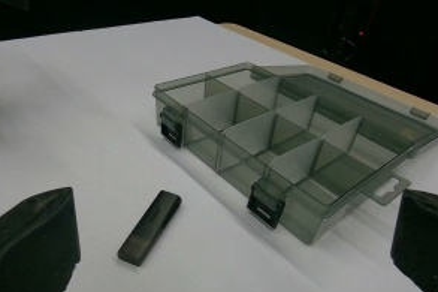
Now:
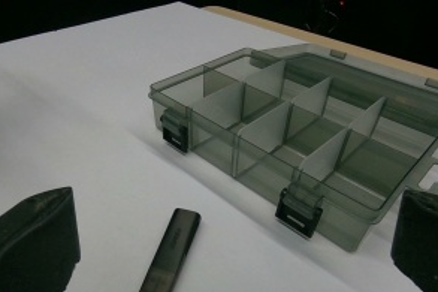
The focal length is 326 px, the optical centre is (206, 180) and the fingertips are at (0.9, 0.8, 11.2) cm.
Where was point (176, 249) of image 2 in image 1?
[155, 222]
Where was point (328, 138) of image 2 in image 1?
[300, 144]
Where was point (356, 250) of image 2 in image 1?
[313, 243]
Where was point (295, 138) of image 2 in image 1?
[279, 146]
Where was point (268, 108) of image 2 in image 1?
[255, 115]
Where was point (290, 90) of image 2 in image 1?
[281, 103]
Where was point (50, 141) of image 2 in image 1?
[62, 124]
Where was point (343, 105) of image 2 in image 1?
[328, 122]
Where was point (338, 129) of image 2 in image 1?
[312, 138]
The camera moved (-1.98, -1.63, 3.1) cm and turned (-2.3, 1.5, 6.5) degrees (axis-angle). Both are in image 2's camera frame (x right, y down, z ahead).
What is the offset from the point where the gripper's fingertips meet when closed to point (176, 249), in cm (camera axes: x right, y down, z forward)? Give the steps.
In image 1: (155, 222)
Lens distortion: small
Without the rotation = (155, 222) rotated by (2.3, -1.5, -6.5) degrees = (151, 215)
Parallax in y = 215 - 249 = -34 px
Pixels from centre = 215 - 180 = 35 px
Depth = (focal length * move down - pixels from centre * move ahead) / parallax = (326 * (-1.63) - 35 * 3.1) / (-34) = (-531.38 - 108.5) / (-34) = -639.88 / (-34) = 18.8 cm
Right of the camera = (x - centre x) * depth / focal length = (176 - 206) * 18.8 / 326 = -1.7 cm
Down from the camera = (y - centre y) * depth / focal length = (249 - 180) * 18.8 / 326 = 4.0 cm
From the fingertips = (right, down, depth) - fingertips = (-1.7, 4.0, 18.8) - (0.9, 0.8, 11.2) = (-2.6, 3.2, 7.6) cm
If I closed now, would that point be between the fingertips? no
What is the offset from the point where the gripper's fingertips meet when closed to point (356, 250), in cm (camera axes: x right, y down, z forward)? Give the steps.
In image 1: (313, 243)
Lens distortion: small
Without the rotation = (313, 243) rotated by (2.3, -1.5, -6.5) degrees = (309, 217)
Parallax in x = 309 - 356 = -47 px
Pixels from centre = 309 - 206 = 103 px
Depth = (focal length * move right - pixels from centre * move ahead) / parallax = (326 * (-1.98) - 103 * 3.1) / (-47) = (-645.48 - 319.3) / (-47) = -964.78 / (-47) = 20.5 cm
Right of the camera = (x - centre x) * depth / focal length = (356 - 206) * 20.5 / 326 = 9.4 cm
Down from the camera = (y - centre y) * depth / focal length = (250 - 180) * 20.5 / 326 = 4.4 cm
From the fingertips = (right, down, depth) - fingertips = (9.4, 4.4, 20.5) - (0.9, 0.8, 11.2) = (8.5, 3.6, 9.3) cm
If I closed now, would that point be between the fingertips? no
